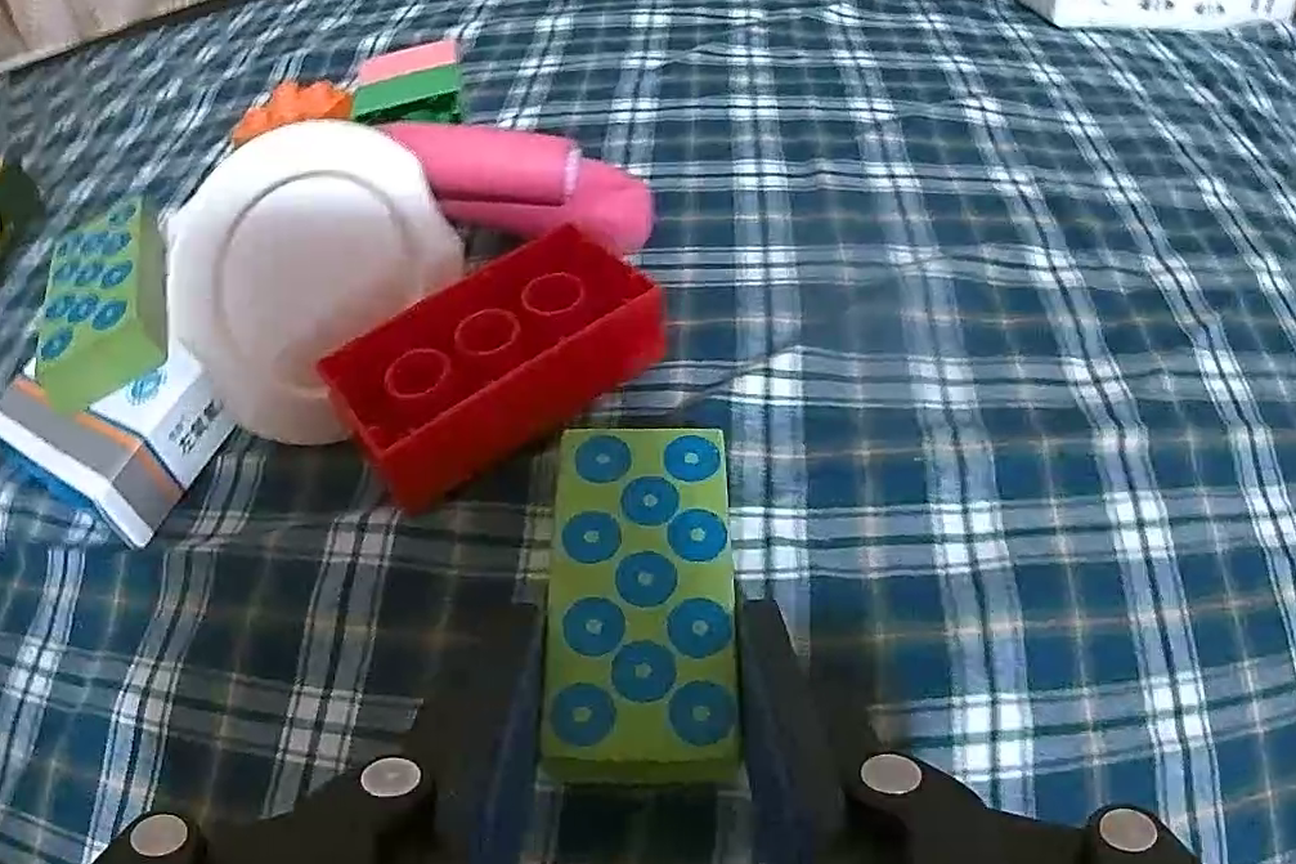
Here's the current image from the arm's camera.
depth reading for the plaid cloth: 175 mm
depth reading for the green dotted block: 116 mm
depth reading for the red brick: 146 mm
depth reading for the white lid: 147 mm
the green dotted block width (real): 29 mm
